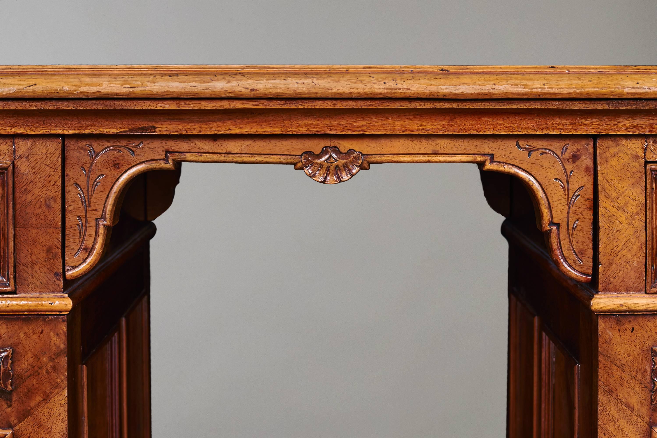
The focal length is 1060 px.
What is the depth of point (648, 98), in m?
1.21
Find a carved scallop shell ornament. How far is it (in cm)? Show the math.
Pixel: (331, 165)
Endpoints: (302, 165), (361, 163)
Span in the image = √((361 − 302)² + (165 − 163)²) = 59 px
True span ≈ 7.0 cm
Depth = focal length × true span ÷ span in the image = 1060 × 7.0 ÷ 59 = 125.8 cm
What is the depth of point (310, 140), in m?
1.25
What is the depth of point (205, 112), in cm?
123.1
